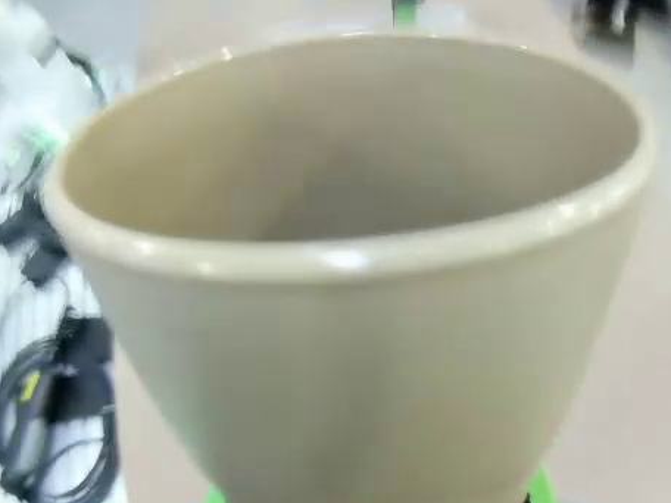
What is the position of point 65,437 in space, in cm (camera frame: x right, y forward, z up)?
(-35.0, 59.5, -22.8)

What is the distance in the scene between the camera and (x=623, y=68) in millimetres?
1726

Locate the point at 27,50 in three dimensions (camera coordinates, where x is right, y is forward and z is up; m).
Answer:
(-0.446, 0.646, 0.296)

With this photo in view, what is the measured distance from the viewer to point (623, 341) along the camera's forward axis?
1.408 ft

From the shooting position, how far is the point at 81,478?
1.868 feet

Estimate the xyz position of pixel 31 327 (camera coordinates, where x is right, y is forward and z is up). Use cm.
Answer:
(-43.4, 67.1, -9.8)

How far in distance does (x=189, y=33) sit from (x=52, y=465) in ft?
1.991

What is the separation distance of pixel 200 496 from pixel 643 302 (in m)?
0.441

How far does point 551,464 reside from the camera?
1.283 ft

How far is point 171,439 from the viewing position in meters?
0.442

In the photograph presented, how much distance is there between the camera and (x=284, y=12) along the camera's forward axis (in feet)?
2.268

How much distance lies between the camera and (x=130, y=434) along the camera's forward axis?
44.6 cm

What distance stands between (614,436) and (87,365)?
0.596 meters

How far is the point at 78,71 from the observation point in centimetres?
77.6

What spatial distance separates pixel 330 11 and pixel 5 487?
741 millimetres

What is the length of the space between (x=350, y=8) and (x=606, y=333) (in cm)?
52.4

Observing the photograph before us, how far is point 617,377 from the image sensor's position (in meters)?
0.416

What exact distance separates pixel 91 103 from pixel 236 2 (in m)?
0.299
